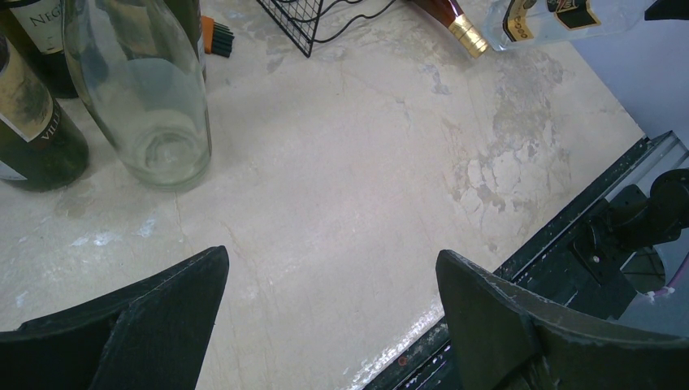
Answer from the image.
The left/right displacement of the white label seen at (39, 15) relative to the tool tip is 23.5 cm left.
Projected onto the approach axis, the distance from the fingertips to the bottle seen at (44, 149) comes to 13.0 cm.
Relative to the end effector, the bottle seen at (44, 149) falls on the left.
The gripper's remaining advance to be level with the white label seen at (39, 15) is 20.6 cm.
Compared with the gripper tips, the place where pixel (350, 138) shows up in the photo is higher.
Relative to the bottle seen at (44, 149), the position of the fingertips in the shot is lower.
